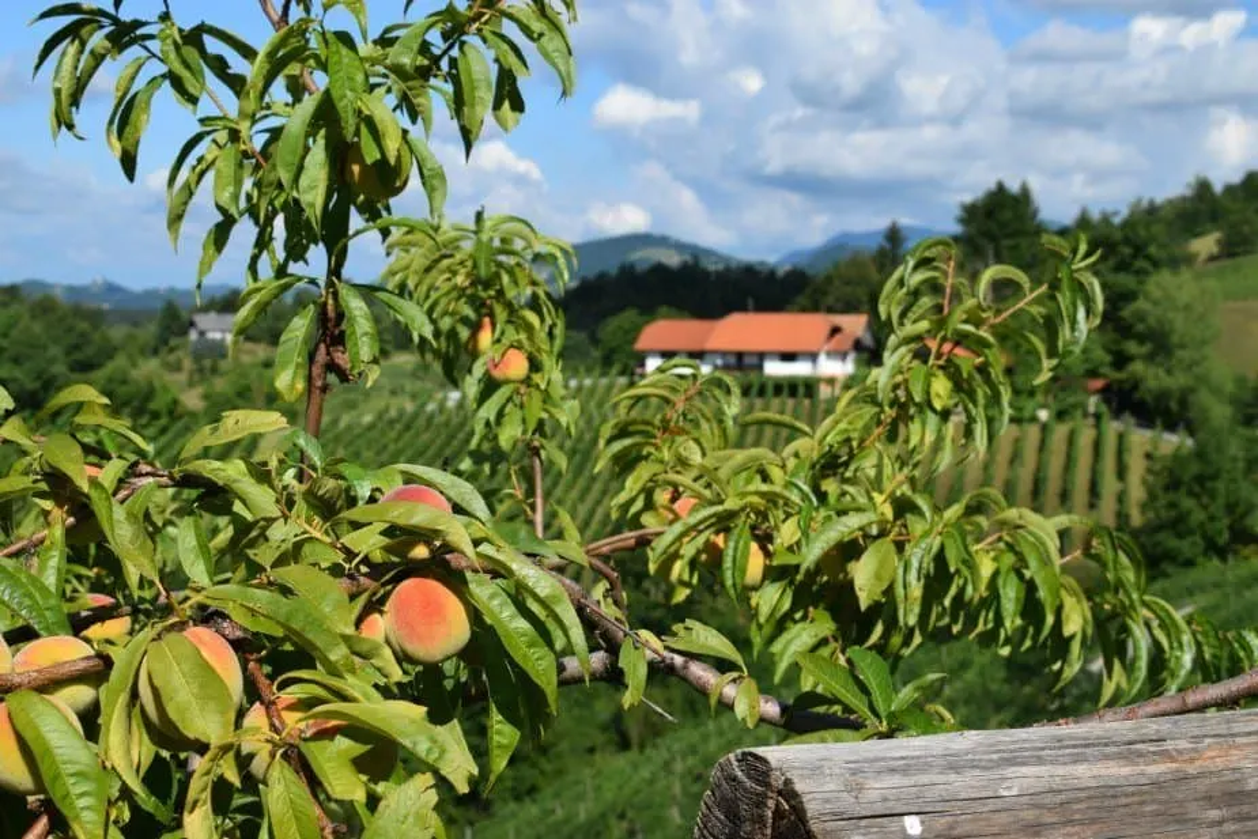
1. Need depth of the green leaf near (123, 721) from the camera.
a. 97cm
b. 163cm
a
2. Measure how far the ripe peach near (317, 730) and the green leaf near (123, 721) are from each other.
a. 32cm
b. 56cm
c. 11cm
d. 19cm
c
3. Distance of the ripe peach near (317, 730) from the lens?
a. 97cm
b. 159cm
a
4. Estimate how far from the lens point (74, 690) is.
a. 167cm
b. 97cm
b
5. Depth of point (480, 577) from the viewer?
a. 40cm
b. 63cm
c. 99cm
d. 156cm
c
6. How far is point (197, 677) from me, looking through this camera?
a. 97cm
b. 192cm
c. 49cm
a
